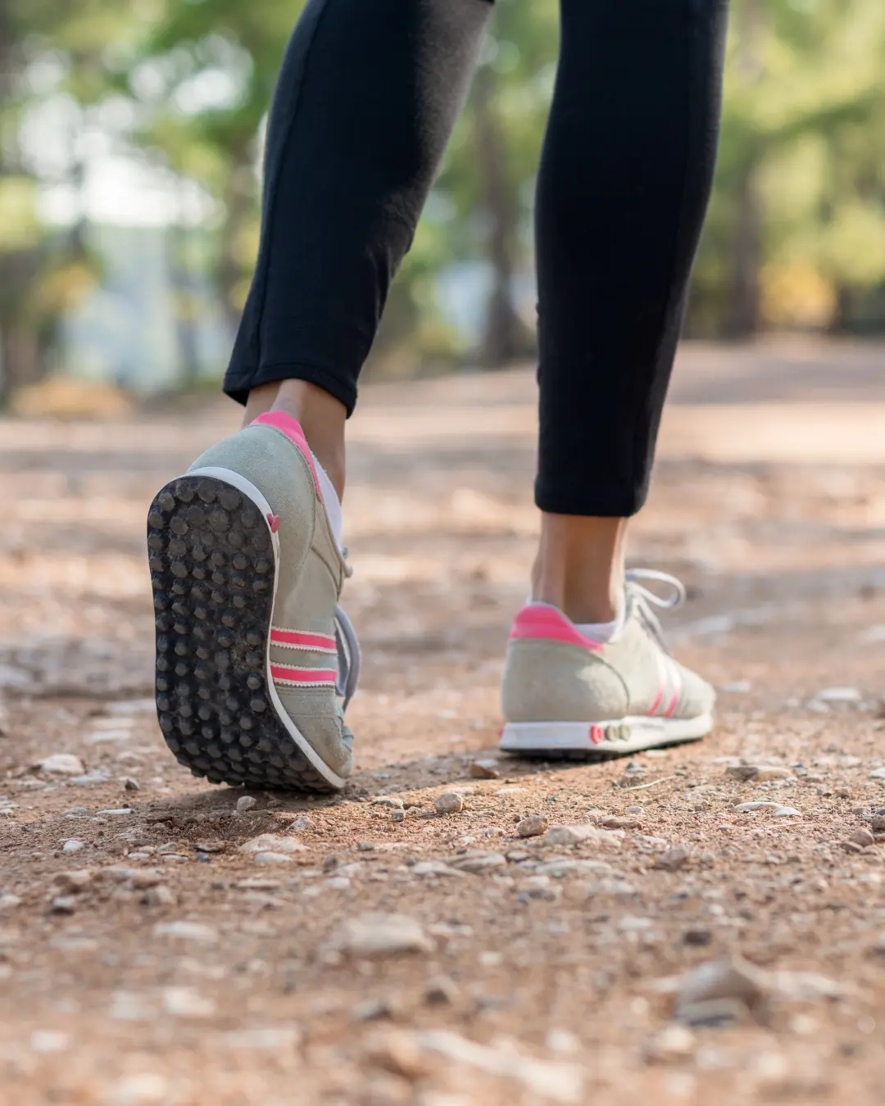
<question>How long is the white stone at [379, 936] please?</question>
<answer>0.05 m.</answer>
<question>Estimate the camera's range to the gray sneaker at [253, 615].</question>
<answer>1.37 m.</answer>
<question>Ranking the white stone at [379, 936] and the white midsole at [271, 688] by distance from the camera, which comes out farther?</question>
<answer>The white midsole.</answer>
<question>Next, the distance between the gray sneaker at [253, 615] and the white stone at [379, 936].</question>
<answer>0.32 m.</answer>
